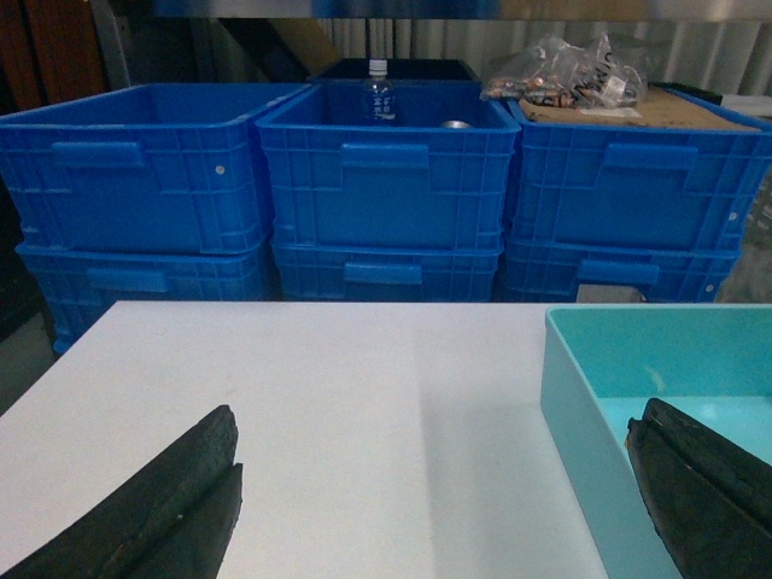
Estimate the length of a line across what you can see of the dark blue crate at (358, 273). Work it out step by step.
Actual size ~ 29.1 cm
Edge pixels: (280, 271), (493, 277)
Size in the image = sqrt((493 - 280)**2 + (277 - 271)**2) = 213 px
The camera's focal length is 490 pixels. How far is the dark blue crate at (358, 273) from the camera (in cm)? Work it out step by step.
Distance = focal length * actual size / size in the image = 490 * 29.1 / 213 = 66.9 cm
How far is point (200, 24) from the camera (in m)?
1.140
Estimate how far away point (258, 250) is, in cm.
64.8
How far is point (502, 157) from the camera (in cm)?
58.4
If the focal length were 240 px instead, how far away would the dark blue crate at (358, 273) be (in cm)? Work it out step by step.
Distance = focal length * actual size / size in the image = 240 * 29.1 / 213 = 32.8 cm
